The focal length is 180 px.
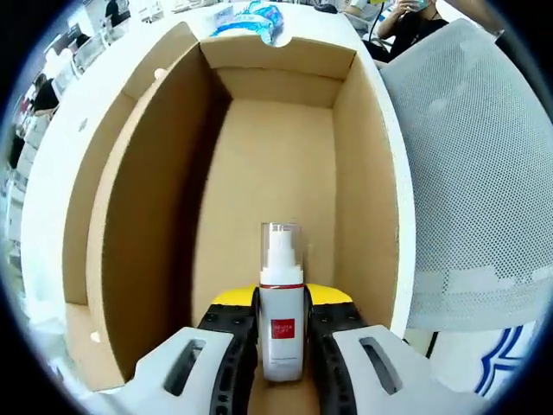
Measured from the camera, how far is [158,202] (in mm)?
113

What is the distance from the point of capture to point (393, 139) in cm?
8.8

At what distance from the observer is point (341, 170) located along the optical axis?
162mm

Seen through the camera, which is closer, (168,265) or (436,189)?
(168,265)

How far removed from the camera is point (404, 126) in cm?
23.0

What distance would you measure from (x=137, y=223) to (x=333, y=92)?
0.22 metres

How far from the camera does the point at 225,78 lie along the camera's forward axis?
15.7cm

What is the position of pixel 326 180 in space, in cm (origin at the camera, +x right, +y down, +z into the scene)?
(4.2, -2.5, 17.5)

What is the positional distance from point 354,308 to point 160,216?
14.0cm

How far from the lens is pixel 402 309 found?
66mm

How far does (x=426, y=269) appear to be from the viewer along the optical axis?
0.559 feet

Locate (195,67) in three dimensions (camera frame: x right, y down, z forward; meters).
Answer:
(-0.081, -0.128, 0.118)

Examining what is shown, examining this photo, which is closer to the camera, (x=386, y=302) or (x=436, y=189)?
(x=386, y=302)

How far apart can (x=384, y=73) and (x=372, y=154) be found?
0.30 metres

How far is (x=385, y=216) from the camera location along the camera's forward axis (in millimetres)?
89

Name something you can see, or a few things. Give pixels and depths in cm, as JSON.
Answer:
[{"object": "spray bottle", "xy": [281, 321], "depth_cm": 9.5}, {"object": "open cardboard box", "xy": [138, 217], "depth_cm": 9.1}]

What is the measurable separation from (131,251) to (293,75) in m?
0.21

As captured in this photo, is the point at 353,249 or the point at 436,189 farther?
the point at 436,189
